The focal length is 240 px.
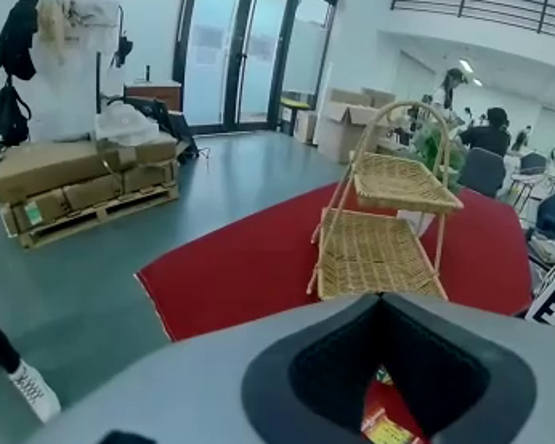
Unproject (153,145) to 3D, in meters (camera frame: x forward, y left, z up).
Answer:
(1.756, 0.921, 0.512)

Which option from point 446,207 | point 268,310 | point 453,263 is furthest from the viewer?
point 453,263

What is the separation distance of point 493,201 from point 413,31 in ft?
14.657

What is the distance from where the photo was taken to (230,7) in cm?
255.0

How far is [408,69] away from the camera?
13.537ft

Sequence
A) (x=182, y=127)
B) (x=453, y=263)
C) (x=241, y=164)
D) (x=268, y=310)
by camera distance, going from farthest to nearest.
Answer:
(x=241, y=164), (x=182, y=127), (x=453, y=263), (x=268, y=310)

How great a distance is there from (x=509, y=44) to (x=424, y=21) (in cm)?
166.1

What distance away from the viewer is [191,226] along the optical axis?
1.778 meters

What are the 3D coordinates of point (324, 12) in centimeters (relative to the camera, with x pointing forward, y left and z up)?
(321.1, -51.6, 354.5)

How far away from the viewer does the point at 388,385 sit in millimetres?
291

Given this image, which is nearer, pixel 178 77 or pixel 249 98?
pixel 178 77

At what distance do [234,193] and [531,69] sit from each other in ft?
16.521

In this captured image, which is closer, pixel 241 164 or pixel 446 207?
pixel 446 207

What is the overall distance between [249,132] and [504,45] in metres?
4.531

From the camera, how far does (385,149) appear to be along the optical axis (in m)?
3.220

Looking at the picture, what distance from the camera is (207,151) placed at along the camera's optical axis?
2.968 meters

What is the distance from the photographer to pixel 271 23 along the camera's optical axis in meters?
2.956

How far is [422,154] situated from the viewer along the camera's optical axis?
495mm

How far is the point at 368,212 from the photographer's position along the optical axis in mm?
673

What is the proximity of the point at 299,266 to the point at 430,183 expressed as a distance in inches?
11.71

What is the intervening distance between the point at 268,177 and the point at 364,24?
3557 millimetres

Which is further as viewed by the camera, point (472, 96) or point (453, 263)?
point (472, 96)

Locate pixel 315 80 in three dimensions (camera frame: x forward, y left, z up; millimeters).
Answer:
(3962, -542, 2546)
